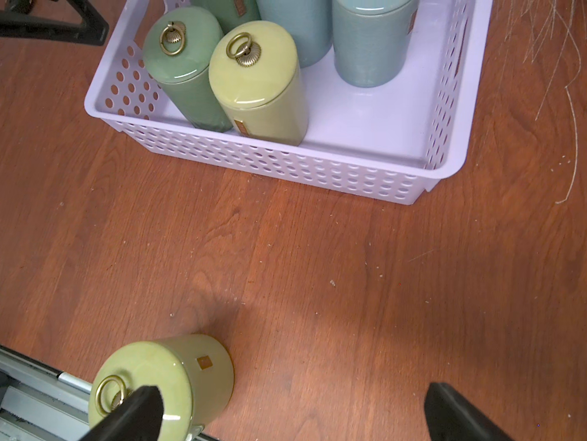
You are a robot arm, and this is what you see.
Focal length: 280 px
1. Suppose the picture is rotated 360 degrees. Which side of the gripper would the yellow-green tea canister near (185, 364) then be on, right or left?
Left.
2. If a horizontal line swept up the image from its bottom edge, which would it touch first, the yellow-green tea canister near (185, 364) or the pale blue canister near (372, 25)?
The yellow-green tea canister.
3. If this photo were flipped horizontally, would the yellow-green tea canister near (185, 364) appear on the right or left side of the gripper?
Right.
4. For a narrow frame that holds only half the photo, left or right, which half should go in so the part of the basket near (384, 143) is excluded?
Left.
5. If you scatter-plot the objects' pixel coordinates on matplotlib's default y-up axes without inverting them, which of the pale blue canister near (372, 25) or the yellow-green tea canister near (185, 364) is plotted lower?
The pale blue canister.
